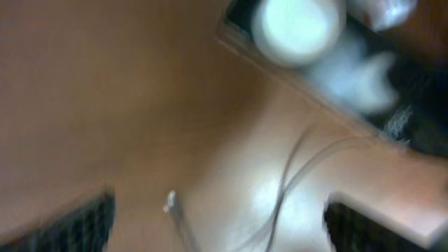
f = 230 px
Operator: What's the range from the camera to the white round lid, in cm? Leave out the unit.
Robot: 15.3
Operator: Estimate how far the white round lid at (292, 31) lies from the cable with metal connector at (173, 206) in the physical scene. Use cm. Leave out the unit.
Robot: 22.2
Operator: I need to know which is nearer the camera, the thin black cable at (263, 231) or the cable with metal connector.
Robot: cable with metal connector
